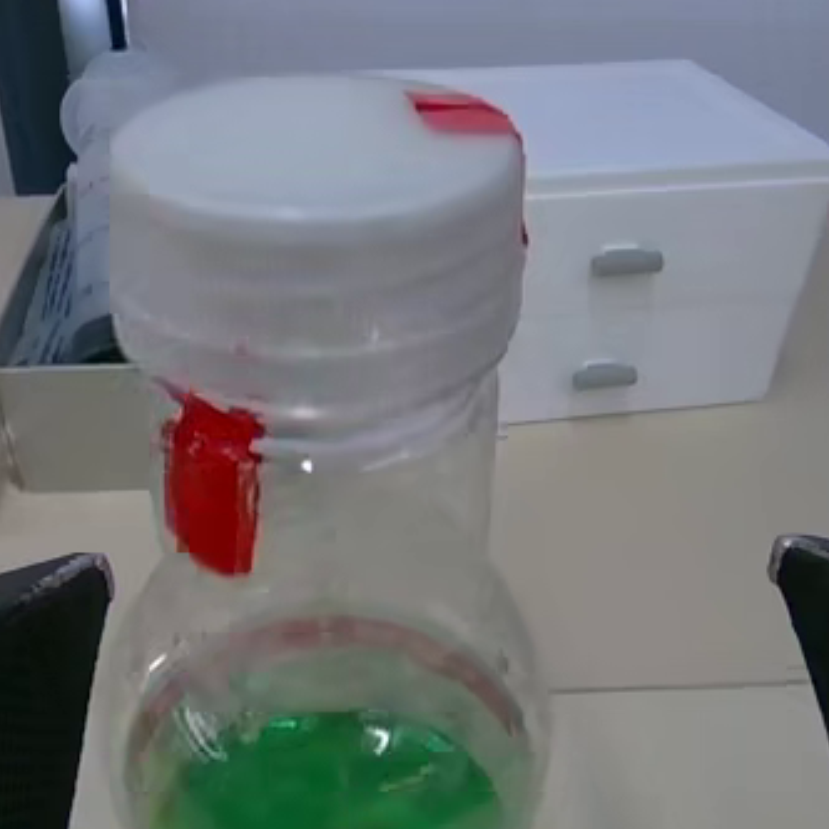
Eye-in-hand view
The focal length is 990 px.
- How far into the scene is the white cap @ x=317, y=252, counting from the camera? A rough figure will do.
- about 0.07 m
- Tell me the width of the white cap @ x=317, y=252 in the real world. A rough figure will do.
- about 0.03 m
